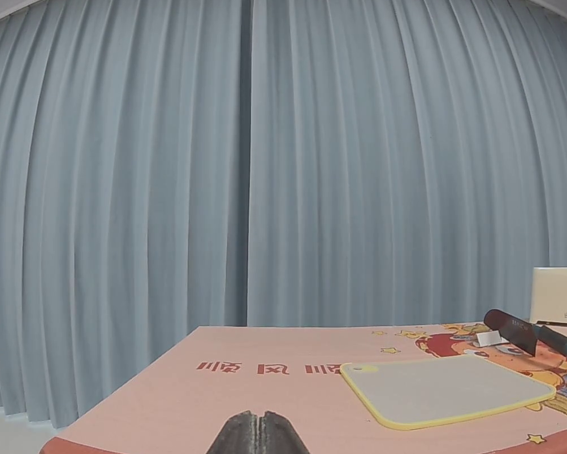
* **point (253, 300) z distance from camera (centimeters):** 118
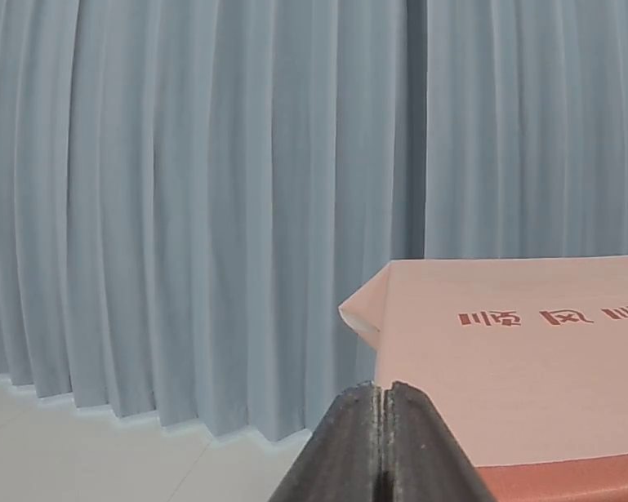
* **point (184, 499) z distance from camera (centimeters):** 116
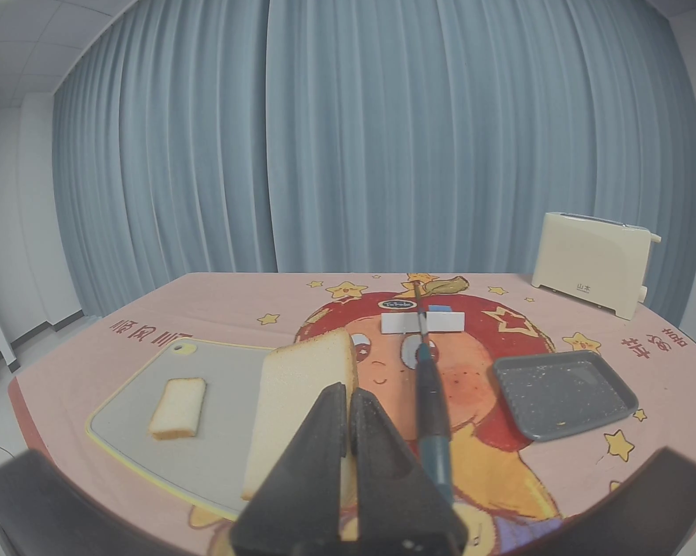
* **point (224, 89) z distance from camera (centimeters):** 84
